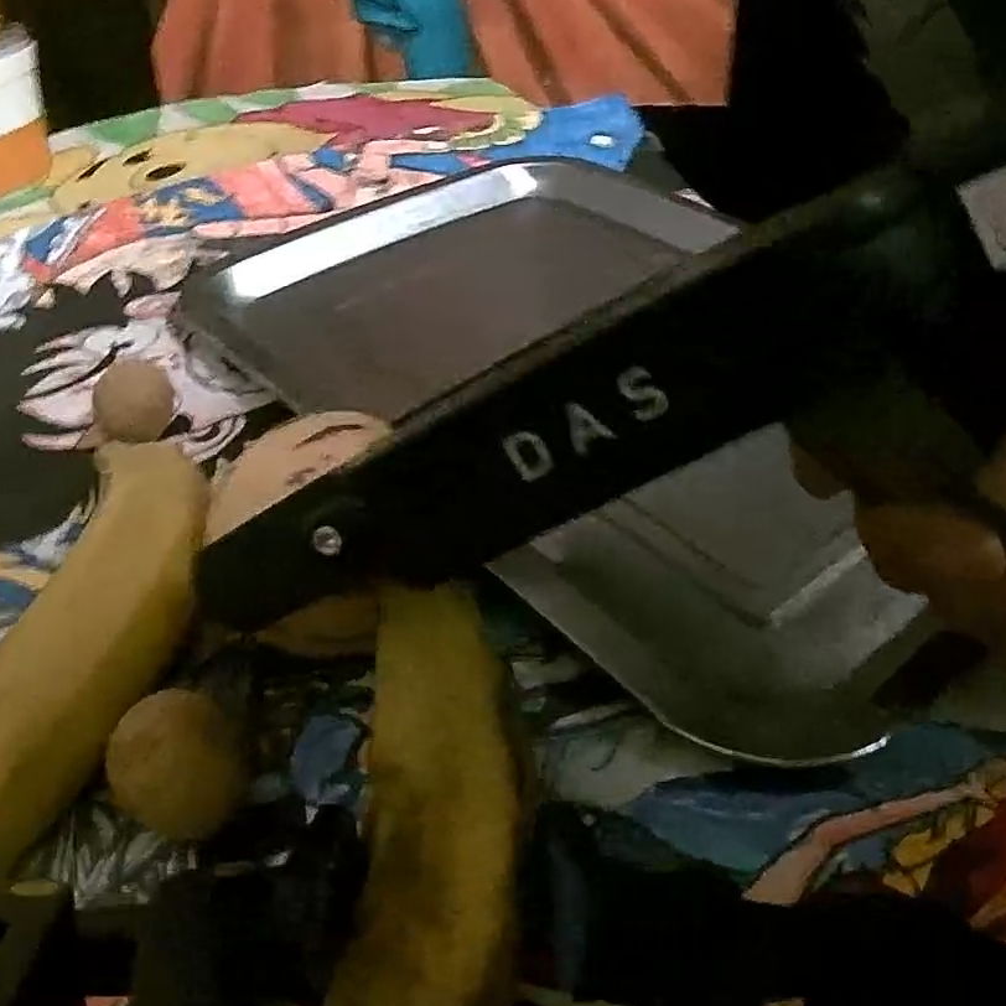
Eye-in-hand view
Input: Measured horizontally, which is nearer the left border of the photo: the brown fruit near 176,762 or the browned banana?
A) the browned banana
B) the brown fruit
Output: B
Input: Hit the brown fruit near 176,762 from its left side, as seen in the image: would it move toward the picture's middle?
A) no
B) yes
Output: B
